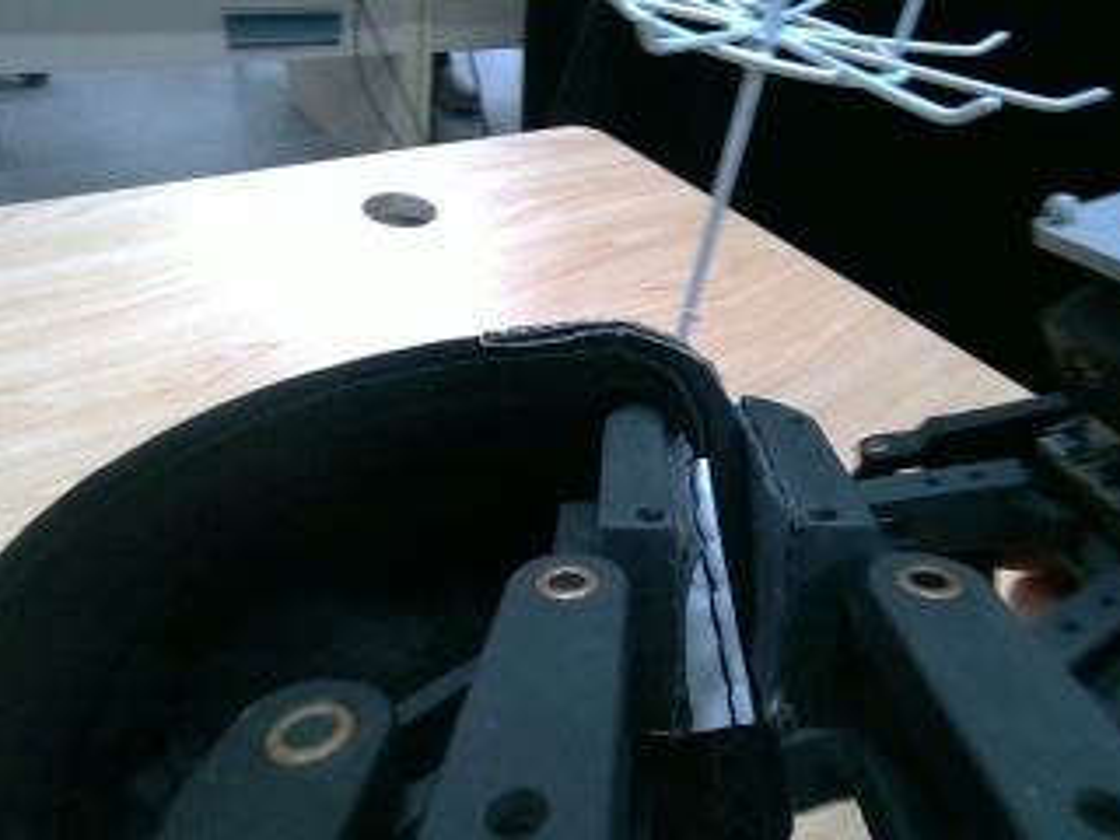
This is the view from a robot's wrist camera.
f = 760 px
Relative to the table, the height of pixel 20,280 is 0.0 cm.
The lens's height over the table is 25.6 cm.
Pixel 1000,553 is 13.3 cm above the table.
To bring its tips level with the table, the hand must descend 18.5 cm.
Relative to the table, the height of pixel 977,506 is 14.2 cm.
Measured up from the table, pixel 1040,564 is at 13.5 cm.
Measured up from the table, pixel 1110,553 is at 15.2 cm.
